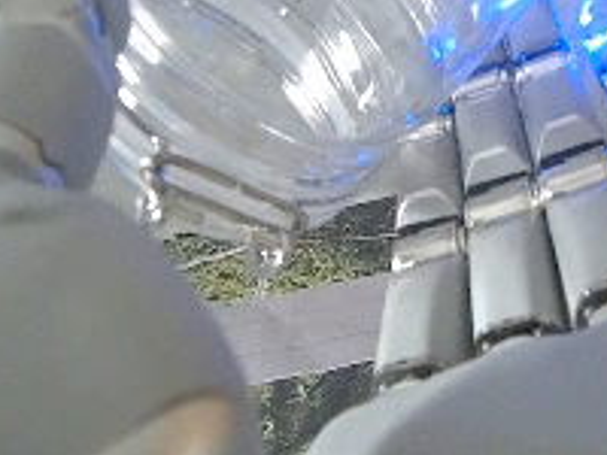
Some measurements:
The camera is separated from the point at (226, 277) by 96.7 centimeters.
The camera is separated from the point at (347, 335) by 79.0 centimeters.
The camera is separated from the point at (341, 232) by 99.4 centimeters.
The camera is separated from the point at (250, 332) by 84.9 centimeters.
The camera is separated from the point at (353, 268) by 90.0 centimeters.
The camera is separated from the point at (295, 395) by 73.3 centimeters.
